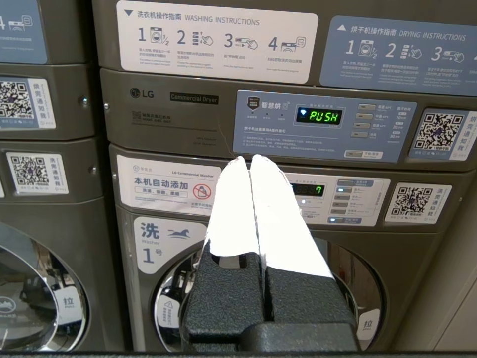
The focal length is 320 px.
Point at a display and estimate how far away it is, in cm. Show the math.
Location: (308, 115)
Edge pixels: (296, 114), (341, 117)
Size in the image = √((341 − 296)² + (117 − 114)²) = 45 px
Physical size ≈ 7.0 cm
Depth = focal length × physical size ÷ size in the image = 320 × 7.0 ÷ 45 = 49.8 cm
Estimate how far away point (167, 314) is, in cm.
73.4
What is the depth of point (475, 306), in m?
0.71
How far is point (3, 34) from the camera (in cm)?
47.9
